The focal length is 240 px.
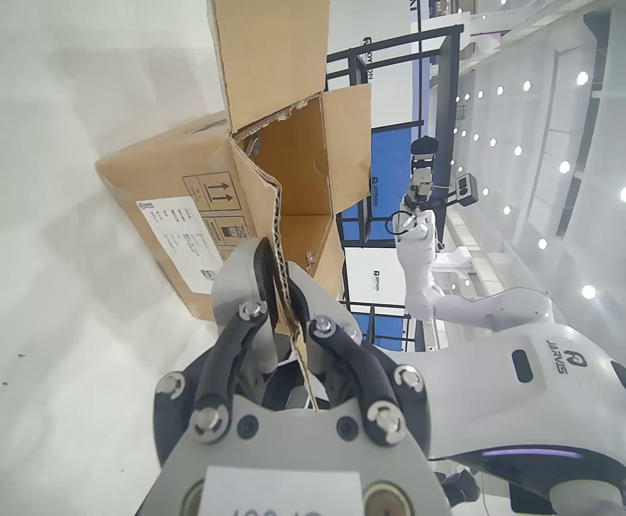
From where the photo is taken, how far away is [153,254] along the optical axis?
27.6 cm

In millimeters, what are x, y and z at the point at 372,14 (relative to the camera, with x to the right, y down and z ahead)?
(755, -2542, 2215)

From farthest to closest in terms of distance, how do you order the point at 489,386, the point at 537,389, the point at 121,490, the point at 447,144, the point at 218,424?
the point at 447,144, the point at 489,386, the point at 537,389, the point at 121,490, the point at 218,424

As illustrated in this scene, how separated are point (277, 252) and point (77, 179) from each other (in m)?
0.227

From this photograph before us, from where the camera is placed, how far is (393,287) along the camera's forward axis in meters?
3.552

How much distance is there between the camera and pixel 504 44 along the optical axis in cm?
342.0

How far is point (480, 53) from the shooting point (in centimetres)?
377.6

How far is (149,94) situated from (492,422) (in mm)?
697

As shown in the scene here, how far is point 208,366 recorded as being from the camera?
0.073 meters

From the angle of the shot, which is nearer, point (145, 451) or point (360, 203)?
point (145, 451)

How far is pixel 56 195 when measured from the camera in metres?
0.192

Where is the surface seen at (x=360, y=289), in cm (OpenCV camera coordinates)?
(98.3, 43.8, 375.4)

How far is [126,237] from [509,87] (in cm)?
640.4

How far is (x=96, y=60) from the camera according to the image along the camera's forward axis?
0.208 meters

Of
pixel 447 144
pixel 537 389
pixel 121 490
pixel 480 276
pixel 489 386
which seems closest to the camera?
pixel 121 490

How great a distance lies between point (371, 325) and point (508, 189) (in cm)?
495.8

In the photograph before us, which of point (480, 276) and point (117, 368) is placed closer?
point (117, 368)

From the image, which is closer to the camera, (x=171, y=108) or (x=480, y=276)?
(x=171, y=108)

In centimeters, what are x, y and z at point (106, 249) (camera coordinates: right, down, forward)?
(-19.9, -1.3, 23.4)

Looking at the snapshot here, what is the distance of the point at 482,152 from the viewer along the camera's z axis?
4988 millimetres

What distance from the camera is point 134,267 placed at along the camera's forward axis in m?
0.263

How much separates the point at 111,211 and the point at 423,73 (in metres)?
3.172

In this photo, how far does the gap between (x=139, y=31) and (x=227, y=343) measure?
14.74 inches
